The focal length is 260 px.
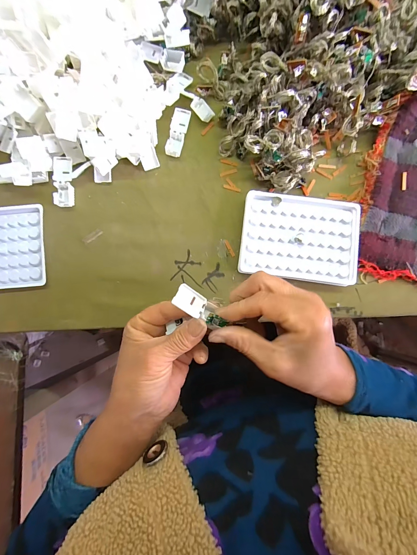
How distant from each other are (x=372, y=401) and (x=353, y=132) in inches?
11.30

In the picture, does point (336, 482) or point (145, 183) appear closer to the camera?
point (336, 482)

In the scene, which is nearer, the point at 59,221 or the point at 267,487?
the point at 267,487

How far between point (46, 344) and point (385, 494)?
1110 mm

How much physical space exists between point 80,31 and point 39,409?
54.3 centimetres

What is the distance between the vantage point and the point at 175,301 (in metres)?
0.213

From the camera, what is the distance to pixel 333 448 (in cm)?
20.9

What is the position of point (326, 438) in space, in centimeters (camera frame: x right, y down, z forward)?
(9.7, 13.3, 21.6)

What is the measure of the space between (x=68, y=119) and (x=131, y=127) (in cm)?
6.5

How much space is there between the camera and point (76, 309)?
0.980 feet

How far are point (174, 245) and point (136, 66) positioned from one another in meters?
0.211

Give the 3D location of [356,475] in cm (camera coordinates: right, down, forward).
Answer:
(10.8, 14.5, 19.3)

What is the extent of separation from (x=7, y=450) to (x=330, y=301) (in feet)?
1.409

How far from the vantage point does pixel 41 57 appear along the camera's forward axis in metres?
0.263

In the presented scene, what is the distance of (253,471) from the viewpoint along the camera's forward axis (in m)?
0.221

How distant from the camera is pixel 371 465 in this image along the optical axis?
0.640 ft

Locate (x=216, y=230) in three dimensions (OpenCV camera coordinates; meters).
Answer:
(0.010, -0.056, 0.313)

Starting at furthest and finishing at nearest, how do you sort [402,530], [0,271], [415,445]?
1. [0,271]
2. [415,445]
3. [402,530]

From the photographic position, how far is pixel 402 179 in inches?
12.07

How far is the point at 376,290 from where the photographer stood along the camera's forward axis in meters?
0.312

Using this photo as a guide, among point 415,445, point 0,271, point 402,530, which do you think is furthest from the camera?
point 0,271

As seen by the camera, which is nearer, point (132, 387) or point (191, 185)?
point (132, 387)

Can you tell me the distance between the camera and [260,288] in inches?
8.48
